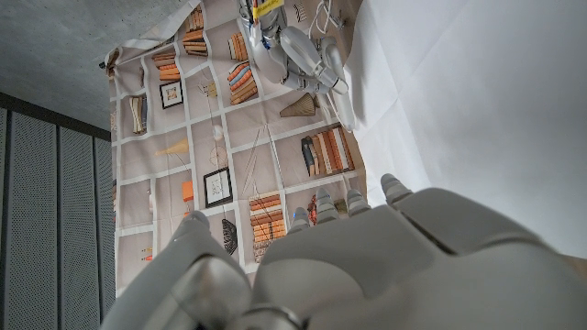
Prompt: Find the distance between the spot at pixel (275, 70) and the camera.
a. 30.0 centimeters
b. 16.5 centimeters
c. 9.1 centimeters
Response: a.

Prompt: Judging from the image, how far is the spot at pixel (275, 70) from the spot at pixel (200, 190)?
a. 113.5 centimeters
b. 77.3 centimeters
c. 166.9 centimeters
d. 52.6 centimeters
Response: d.

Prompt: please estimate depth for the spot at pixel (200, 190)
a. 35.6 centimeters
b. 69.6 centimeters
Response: b.

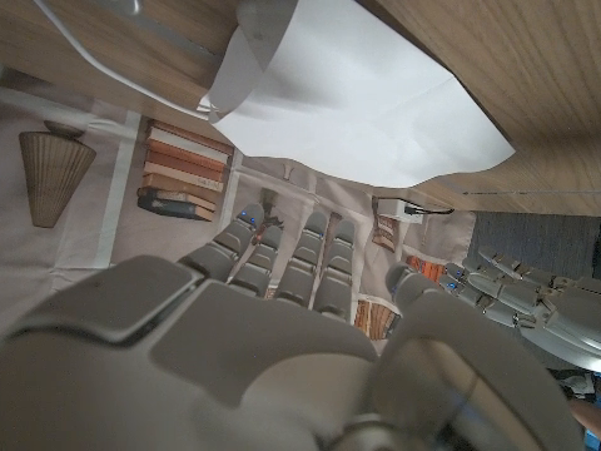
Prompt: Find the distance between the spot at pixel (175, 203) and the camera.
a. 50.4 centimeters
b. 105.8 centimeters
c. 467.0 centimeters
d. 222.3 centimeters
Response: a.

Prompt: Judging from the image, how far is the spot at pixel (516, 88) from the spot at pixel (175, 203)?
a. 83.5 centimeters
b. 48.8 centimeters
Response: b.

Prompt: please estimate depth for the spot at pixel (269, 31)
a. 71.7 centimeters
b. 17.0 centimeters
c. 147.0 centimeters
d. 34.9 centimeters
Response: b.

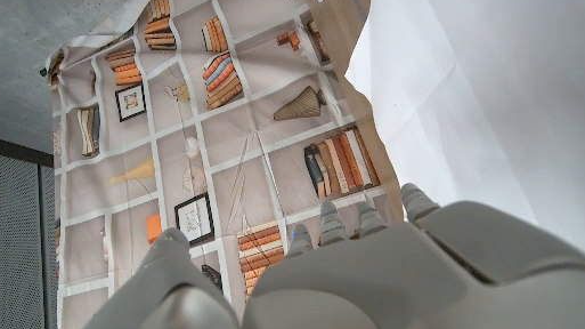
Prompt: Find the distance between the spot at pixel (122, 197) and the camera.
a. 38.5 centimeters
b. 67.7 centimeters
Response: b.

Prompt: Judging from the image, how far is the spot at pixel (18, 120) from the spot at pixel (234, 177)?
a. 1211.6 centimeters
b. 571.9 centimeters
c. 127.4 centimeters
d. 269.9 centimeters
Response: c.

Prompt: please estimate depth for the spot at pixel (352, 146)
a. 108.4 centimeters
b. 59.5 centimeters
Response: b.

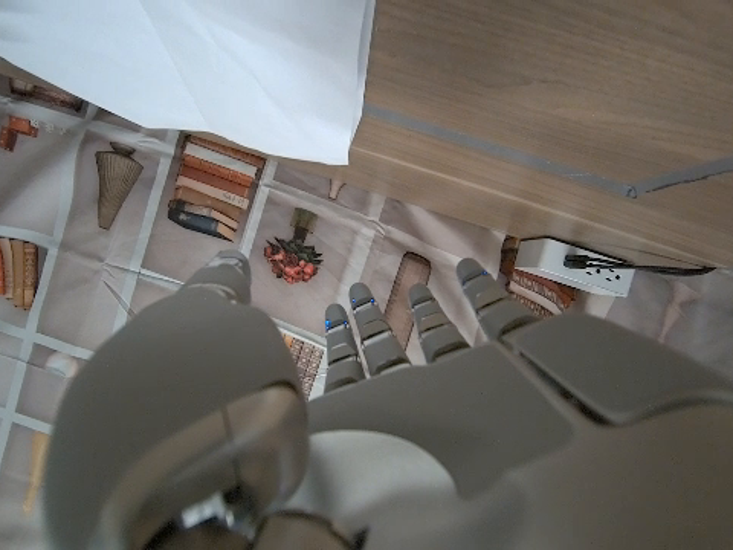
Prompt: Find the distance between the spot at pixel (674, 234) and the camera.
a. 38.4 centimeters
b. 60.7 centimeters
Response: a.

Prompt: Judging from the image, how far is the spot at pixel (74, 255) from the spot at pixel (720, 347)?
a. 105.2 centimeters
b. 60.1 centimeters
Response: a.

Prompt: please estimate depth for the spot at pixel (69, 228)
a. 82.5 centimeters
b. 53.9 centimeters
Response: b.

